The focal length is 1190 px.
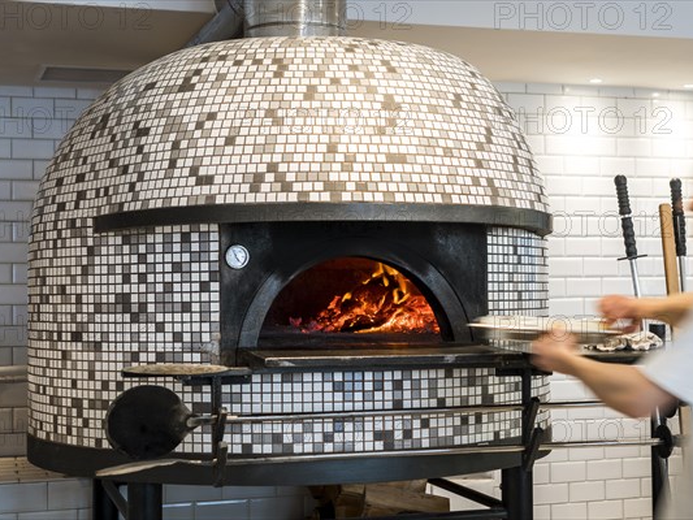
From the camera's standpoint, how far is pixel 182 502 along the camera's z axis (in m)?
4.46

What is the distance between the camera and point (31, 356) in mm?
3435

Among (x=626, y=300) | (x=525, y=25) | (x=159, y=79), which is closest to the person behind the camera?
(x=626, y=300)

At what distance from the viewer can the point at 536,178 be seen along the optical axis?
3417mm

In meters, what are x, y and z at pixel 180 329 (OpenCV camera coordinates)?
(-0.42, 0.18, 3.06)

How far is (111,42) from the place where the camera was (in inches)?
156

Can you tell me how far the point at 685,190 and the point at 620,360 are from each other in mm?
2430

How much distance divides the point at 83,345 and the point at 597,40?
209 centimetres

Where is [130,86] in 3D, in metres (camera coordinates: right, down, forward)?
(-0.60, -0.49, 3.35)

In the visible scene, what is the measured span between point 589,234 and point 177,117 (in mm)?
2368

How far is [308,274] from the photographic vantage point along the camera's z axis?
11.1 feet

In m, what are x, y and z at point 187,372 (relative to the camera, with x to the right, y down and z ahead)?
(-0.37, 0.26, 2.79)

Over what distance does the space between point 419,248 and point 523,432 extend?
1.81 feet

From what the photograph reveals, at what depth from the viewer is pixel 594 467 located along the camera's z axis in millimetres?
4972

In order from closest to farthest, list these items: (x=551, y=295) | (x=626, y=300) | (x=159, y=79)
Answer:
(x=626, y=300) → (x=159, y=79) → (x=551, y=295)

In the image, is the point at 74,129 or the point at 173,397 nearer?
the point at 173,397

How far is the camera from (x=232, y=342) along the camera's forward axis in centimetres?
304

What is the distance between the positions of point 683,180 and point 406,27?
1.73m

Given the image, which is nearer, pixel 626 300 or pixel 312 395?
pixel 626 300

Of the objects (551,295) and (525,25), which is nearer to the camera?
(525,25)

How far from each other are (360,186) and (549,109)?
2132 mm

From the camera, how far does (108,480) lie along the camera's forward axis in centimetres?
360

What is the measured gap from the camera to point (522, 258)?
3367mm
